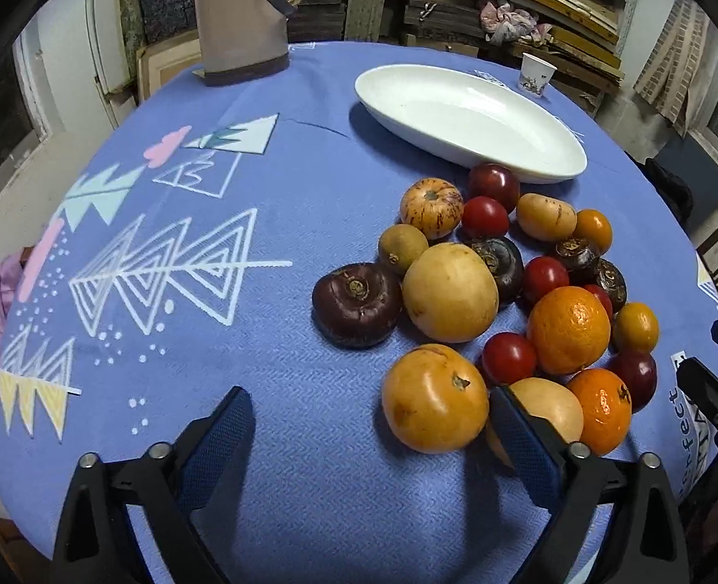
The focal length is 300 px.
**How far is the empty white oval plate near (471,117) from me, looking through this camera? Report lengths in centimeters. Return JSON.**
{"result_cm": 28.5}

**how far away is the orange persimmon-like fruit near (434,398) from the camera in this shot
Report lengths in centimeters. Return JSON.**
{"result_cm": 9.7}

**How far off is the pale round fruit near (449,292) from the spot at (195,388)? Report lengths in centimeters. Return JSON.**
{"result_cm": 12.8}

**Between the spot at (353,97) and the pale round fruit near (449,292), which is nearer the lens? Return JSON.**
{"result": "pale round fruit near (449,292)"}

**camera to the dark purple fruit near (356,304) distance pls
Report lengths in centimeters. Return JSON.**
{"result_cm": 13.3}

